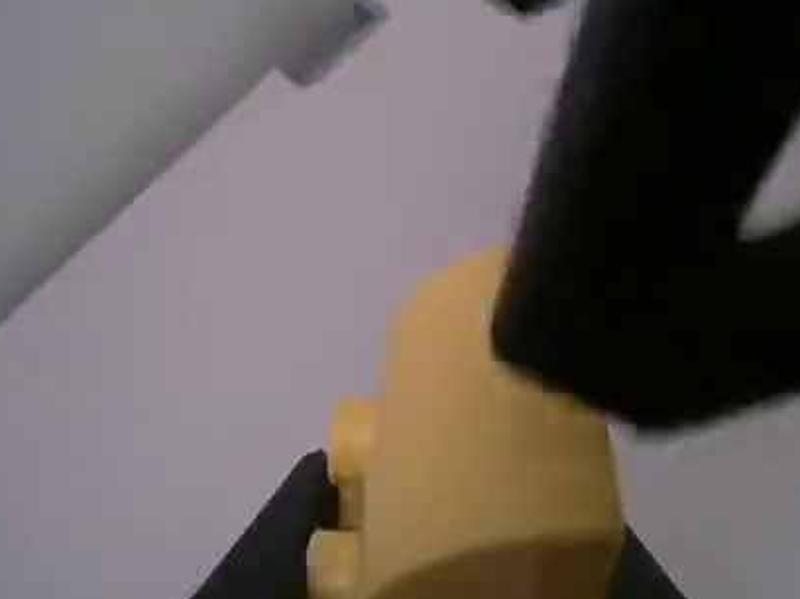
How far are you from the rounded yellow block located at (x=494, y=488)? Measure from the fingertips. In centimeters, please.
Looks like 4.3 cm.
